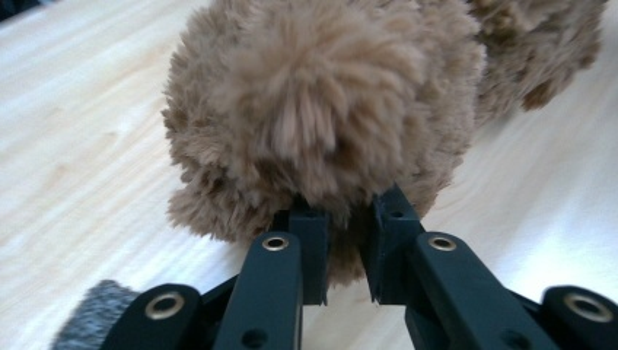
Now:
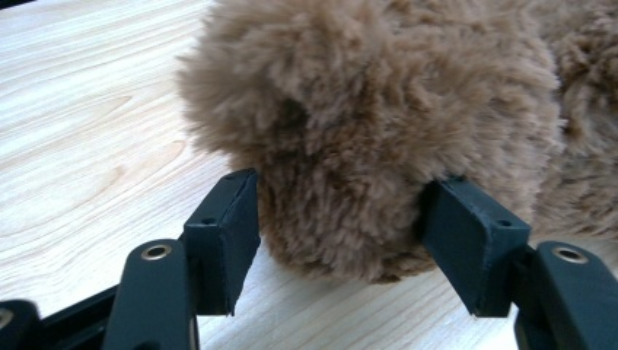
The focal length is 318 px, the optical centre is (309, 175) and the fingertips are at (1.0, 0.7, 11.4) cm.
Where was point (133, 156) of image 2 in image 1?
[73, 154]
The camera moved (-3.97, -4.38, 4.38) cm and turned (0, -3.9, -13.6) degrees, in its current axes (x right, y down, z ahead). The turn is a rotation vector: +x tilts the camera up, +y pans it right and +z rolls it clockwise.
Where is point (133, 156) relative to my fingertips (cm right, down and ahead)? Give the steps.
Same point in image 1: (73, 154)
Lens distortion: small
Corrected for the turn = (73, 154) rotated by (0, 3.9, 13.6) degrees = (116, 105)
Disparity in y = 105 - 156 = -51 px
Pixels from centre = 105 - 175 = -70 px
Depth = (focal length × move down - pixels from centre × move ahead) / disparity = (318 × (-4.38) - (-70) × 4.38) / (-51) = (-1392.84 - (-306.6)) / (-51) = -1086.24 / (-51) = 21.3 cm
Right of the camera = (x - centre x) × depth / focal length = (133 - 309) × 21.3 / 318 = -11.8 cm
Down from the camera = (y - centre y) × depth / focal length = (156 - 175) × 21.3 / 318 = -1.3 cm
From the fingertips = (right, down, depth) - fingertips = (-11.8, -1.3, 21.3) - (1.0, 0.7, 11.4) = (-12.8, -2.0, 9.9) cm
Between the fingers? no
